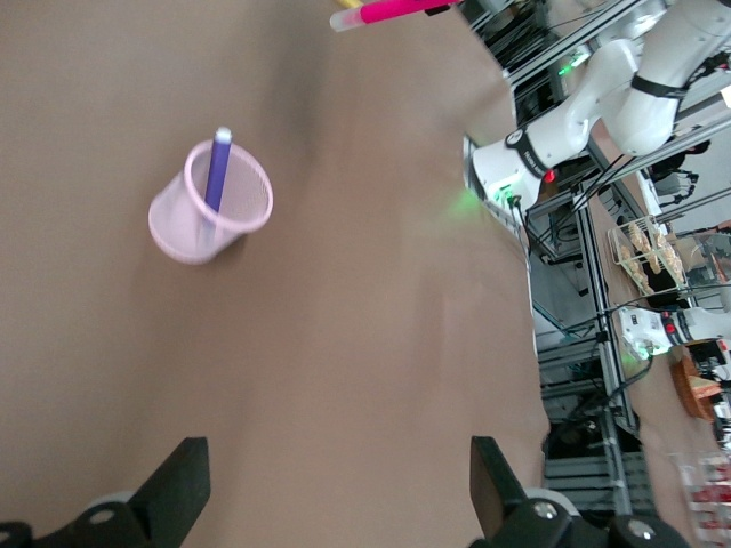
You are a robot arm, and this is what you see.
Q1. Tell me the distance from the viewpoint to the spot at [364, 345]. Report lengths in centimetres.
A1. 61.4

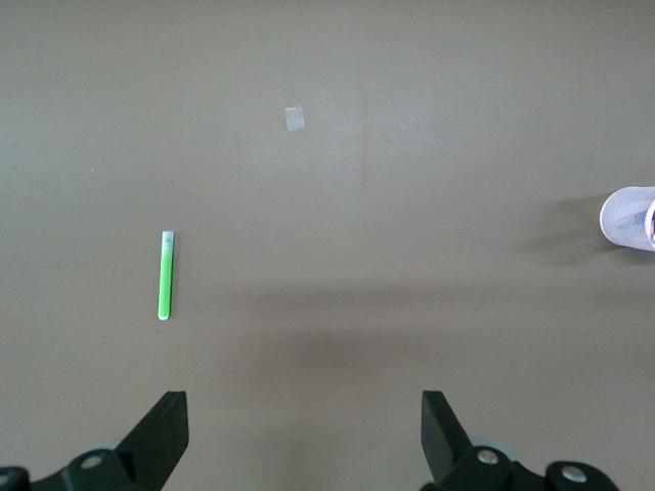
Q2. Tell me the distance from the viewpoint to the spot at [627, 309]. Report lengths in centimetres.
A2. 55.2

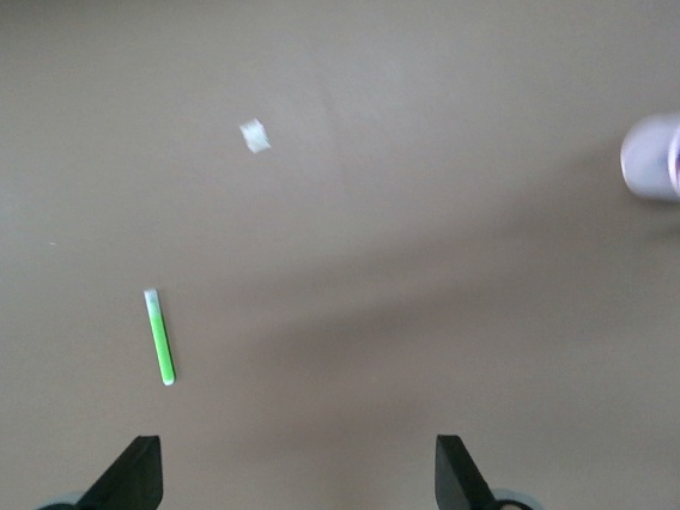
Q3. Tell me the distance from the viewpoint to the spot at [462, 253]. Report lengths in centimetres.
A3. 58.4

